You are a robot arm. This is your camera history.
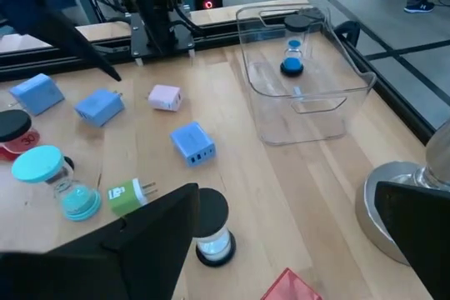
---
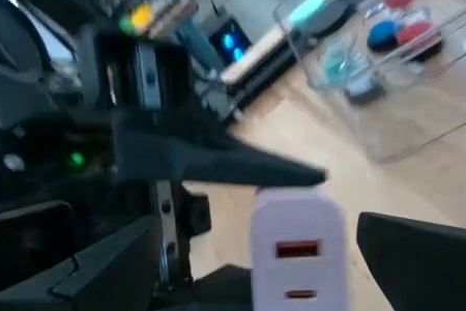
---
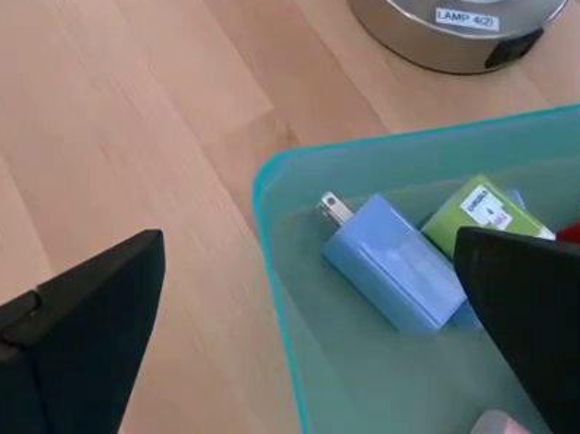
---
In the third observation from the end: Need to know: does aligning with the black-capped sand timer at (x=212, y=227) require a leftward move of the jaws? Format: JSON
{"estimate": true}
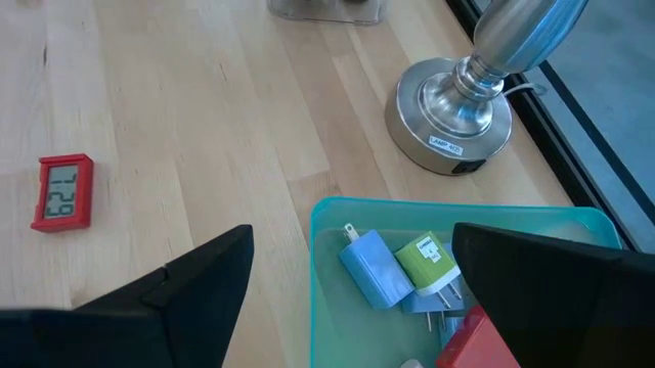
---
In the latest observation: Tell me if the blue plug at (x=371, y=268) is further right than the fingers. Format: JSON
{"estimate": true}
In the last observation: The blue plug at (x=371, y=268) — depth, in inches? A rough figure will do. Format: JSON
{"estimate_in": 10}
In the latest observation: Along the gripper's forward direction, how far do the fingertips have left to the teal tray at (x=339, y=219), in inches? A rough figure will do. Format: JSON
{"estimate_in": 6}
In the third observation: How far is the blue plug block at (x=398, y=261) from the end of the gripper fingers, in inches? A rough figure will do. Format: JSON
{"estimate_in": 4}
